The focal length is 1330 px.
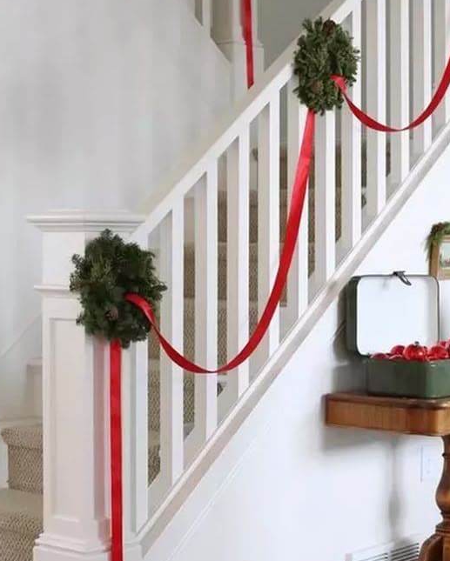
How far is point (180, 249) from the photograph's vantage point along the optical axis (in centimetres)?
370

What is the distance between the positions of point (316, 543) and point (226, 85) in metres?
2.35

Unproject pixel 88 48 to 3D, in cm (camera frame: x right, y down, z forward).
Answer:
(-53, -90, 513)

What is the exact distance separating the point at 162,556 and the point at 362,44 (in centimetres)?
286

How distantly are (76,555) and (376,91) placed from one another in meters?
1.92

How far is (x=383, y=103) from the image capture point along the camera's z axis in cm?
448

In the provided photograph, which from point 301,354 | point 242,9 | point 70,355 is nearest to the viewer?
point 70,355

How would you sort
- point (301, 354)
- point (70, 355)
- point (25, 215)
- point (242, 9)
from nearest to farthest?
point (70, 355) → point (301, 354) → point (25, 215) → point (242, 9)

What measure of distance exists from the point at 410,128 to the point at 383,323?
671 mm

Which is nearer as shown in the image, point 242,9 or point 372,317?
point 372,317

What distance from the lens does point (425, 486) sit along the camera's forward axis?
4.60 meters

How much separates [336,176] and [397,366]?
1.48 metres

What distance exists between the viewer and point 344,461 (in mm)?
4246

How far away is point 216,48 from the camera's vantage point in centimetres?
574

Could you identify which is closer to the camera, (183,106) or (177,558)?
(177,558)

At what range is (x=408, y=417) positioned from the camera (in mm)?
3972

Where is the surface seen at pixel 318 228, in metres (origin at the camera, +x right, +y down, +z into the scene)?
(0.30, -0.17, 4.25)

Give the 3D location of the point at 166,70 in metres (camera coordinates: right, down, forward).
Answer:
(-0.24, -0.87, 5.49)

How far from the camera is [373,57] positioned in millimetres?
4484

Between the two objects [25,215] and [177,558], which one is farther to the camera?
[25,215]

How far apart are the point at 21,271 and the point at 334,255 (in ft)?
3.99

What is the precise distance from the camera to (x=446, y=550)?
13.7 ft

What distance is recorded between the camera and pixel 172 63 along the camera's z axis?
5523 mm
